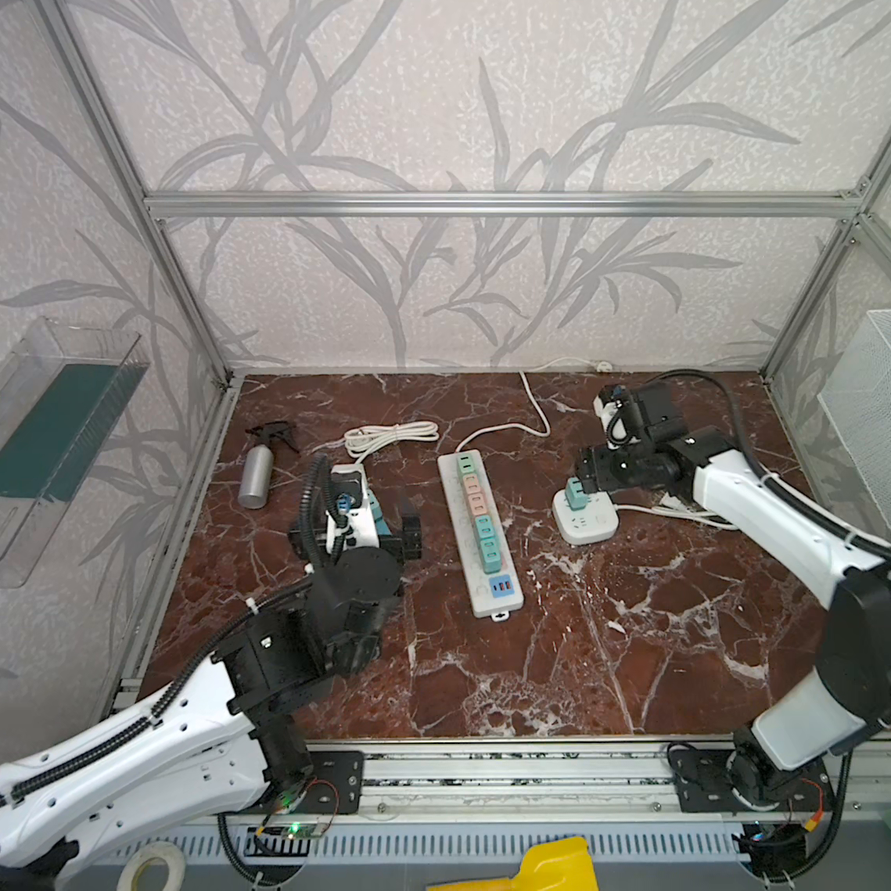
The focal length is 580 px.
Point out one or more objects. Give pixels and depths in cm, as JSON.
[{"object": "long white power strip", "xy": [494, 596], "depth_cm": 89.7}, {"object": "silver spray bottle", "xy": [254, 486], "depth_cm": 102.4}]
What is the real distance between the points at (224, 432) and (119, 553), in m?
0.307
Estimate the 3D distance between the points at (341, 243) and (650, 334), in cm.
66.2
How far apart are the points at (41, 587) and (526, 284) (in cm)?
91.7
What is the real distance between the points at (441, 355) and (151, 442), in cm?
58.8
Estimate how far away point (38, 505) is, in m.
0.598
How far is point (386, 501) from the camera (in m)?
1.048
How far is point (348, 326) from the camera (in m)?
1.205
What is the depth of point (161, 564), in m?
1.019
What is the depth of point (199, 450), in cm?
117.9
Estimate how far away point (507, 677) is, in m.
0.850
